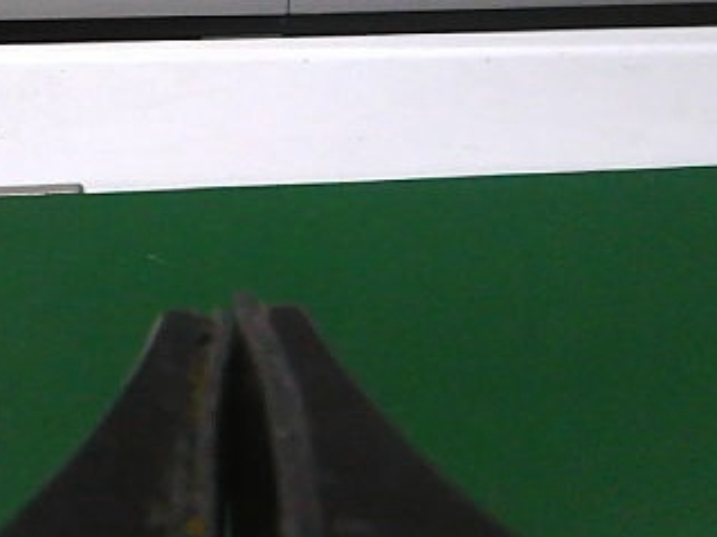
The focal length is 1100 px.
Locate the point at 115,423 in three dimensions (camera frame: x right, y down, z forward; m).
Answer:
(-0.020, 0.013, 0.093)

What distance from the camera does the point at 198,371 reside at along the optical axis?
102 mm

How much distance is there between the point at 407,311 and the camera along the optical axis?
37.8cm

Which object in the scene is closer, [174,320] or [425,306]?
[174,320]

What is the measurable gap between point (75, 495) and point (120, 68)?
50.0cm

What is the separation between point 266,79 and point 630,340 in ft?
0.830

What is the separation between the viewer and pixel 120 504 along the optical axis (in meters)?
0.078

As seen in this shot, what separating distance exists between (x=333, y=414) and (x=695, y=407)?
29.0 centimetres

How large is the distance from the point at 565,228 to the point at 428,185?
0.051 metres

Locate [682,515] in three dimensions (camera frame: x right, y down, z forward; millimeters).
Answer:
(90, 68, 340)

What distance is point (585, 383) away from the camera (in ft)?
1.204

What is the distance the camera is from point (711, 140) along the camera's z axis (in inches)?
21.93

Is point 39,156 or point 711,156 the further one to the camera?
point 711,156

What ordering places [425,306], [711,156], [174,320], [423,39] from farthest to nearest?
[423,39], [711,156], [425,306], [174,320]

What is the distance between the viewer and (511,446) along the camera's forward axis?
34.8 centimetres

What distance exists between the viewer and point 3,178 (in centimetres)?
49.3

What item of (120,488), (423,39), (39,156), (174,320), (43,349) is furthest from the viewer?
(423,39)

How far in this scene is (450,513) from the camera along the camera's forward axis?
80 mm

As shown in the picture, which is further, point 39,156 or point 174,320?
point 39,156

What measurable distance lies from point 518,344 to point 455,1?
27.7 cm

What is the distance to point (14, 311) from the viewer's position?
362mm

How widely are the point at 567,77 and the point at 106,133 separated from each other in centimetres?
23.9

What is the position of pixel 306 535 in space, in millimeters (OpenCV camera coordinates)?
(-4, 18, 77)
